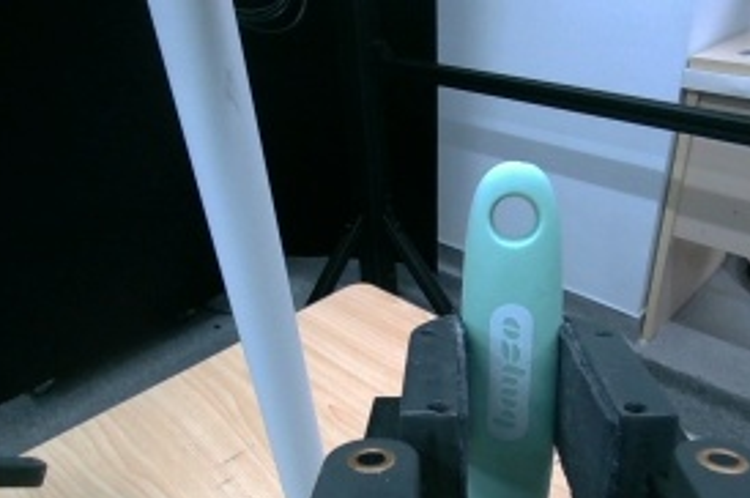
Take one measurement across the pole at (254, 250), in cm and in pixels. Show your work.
Physical span ≈ 1.9 cm
Opposite edges: (216, 261), (280, 244)
Span in the image = √((280 - 216)² + (261 - 244)²) = 66 px
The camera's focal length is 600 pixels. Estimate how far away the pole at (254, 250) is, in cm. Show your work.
Depth = focal length × physical span / span in the image = 600 × 1.9 / 66 = 17.3 cm
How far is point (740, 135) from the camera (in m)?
0.960
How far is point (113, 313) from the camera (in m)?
1.489
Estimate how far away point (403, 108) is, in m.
1.568
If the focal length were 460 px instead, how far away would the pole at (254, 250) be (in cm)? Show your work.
Depth = focal length × physical span / span in the image = 460 × 1.9 / 66 = 13.2 cm
